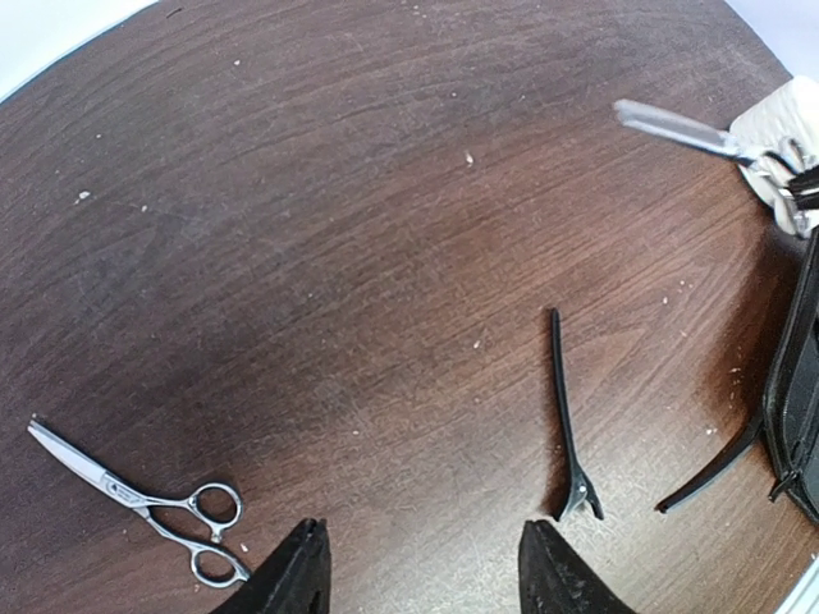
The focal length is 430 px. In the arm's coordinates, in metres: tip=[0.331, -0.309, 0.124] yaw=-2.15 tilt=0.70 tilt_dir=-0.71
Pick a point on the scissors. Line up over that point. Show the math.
Scissors: at (90, 470)
Spot straight below the gripper: (398, 488)
Gap right in the picture: about -0.172 m
Gap up in the picture: about -0.007 m (measured in the arm's xy plane; from this camera angle, the point appears above the landing spot)
Picture right, in the arm's axes = (cos(yaw), sin(yaw)) = (cos(-2.15), sin(-2.15)) = (-0.547, -0.837)
Picture up, in the arm's axes = (-sin(yaw), cos(yaw)) = (0.837, -0.547)
Move = gap right * picture right + gap up * picture up = -0.172 * (-0.547, -0.837) + (-0.007) * (0.837, -0.547) = (0.088, 0.148) m
New position = tip + move = (0.331, -0.309) + (0.088, 0.148) = (0.419, -0.161) m
Distance to move = sqrt(0.088^2 + 0.148^2) = 0.172 m
Lined up before moving (within 0.02 m)? 0.172 >= 0.02, so no
